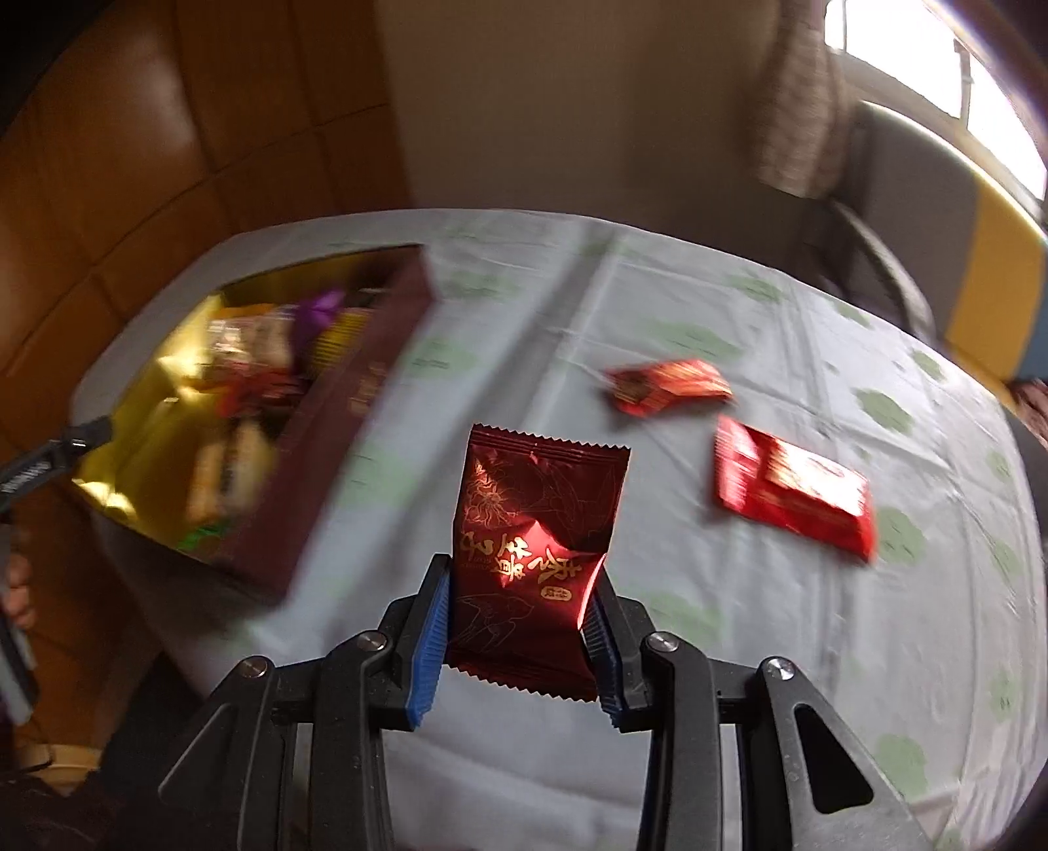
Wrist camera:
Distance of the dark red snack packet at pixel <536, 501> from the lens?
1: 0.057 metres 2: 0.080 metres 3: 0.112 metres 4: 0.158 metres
3
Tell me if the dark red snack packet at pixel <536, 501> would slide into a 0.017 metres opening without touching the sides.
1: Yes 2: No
2
